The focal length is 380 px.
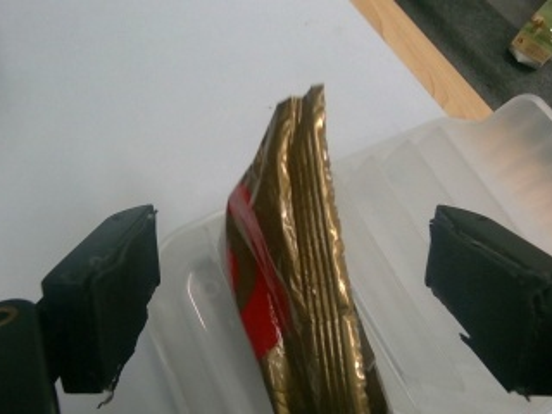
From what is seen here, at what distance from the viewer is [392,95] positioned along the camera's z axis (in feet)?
1.064

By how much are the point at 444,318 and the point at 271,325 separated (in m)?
0.217

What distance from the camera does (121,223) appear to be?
8.4 centimetres

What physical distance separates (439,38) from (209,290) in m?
1.305

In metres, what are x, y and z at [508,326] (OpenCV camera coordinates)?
(0.044, 0.023, 0.073)

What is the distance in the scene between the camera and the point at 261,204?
0.263 feet

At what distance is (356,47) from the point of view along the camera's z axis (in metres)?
0.339

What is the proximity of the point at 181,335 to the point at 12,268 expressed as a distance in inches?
4.70

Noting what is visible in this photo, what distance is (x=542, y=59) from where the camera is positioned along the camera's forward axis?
1188mm

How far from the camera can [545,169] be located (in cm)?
22.8

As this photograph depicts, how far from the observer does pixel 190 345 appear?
234mm

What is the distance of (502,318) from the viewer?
0.074 metres

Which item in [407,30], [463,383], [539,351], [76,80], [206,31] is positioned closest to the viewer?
[539,351]

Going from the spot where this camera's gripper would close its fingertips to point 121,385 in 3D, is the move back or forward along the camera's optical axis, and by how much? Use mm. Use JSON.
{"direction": "forward", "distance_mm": 109}

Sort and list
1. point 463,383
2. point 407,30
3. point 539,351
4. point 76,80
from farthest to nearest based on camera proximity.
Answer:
point 407,30, point 76,80, point 463,383, point 539,351

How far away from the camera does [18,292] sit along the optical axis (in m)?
0.232

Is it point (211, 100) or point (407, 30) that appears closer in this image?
point (211, 100)

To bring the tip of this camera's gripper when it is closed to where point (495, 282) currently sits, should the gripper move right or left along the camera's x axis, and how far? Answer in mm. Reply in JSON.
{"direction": "right", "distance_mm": 39}

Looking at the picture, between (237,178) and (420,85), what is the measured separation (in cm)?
18.5

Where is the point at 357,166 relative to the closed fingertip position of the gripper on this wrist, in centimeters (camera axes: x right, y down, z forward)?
(5.3, -3.5, 15.3)

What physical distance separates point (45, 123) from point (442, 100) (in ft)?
1.103

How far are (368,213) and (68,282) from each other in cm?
24.1

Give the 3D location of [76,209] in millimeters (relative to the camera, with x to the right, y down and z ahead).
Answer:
(-139, 2, 256)

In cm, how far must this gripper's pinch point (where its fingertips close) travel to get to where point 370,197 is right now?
18.2

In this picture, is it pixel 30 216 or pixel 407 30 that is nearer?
pixel 30 216

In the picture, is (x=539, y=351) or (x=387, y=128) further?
(x=387, y=128)

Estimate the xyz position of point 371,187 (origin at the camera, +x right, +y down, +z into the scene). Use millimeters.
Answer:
(71, -15, 284)
